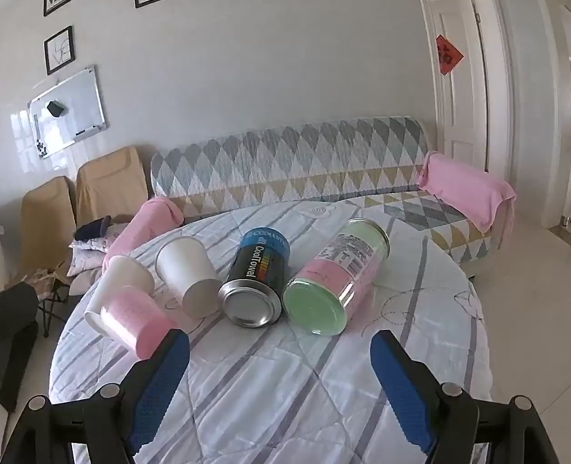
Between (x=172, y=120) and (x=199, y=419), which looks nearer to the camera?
(x=199, y=419)

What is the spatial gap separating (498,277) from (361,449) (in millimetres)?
1611

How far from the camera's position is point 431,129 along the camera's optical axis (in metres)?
1.614

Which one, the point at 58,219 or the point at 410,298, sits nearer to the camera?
the point at 410,298

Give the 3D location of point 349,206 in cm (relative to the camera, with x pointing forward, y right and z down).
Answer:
(50.4, 11.6, -4.8)

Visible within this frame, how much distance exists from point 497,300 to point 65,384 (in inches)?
63.99

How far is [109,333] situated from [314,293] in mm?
215

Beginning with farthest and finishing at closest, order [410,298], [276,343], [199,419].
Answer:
1. [410,298]
2. [276,343]
3. [199,419]

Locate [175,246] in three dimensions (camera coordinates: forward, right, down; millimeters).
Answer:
(313, -129, 15)

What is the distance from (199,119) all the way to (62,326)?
1555mm

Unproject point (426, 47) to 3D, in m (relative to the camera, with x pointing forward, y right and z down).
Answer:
(1.373, 0.917, -1.238)

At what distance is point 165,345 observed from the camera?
9.1 cm

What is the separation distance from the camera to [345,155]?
4.593ft

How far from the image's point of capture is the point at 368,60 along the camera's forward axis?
4.542ft

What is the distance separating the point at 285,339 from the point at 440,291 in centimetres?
17.4

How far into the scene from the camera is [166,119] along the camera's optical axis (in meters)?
1.363

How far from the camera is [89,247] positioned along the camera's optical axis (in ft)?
3.751

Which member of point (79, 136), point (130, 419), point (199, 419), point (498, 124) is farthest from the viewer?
point (498, 124)

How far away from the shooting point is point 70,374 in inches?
8.40

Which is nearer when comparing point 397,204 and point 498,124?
point 397,204

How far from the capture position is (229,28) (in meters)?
1.210

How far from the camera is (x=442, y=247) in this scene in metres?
1.020

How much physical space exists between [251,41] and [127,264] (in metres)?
1.448
